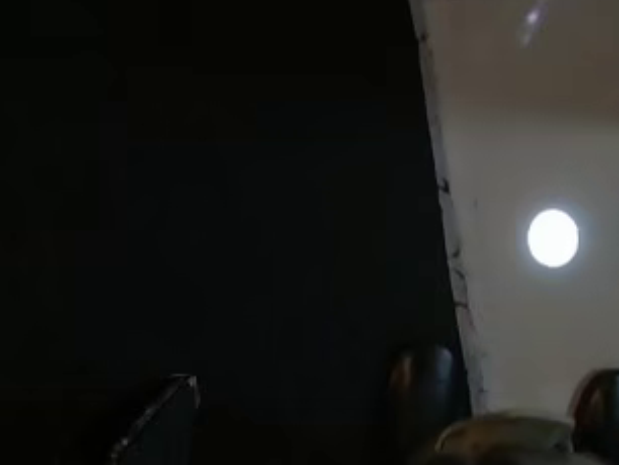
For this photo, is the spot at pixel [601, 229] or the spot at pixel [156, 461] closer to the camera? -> the spot at pixel [156, 461]
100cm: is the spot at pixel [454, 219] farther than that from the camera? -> nope
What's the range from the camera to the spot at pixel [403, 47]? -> 65.3cm
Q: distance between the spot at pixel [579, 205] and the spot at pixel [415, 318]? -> 16.9cm
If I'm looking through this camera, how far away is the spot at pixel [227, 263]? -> 64.5cm
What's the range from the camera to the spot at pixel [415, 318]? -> 66.2cm
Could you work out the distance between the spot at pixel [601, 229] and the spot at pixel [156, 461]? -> 64.0cm
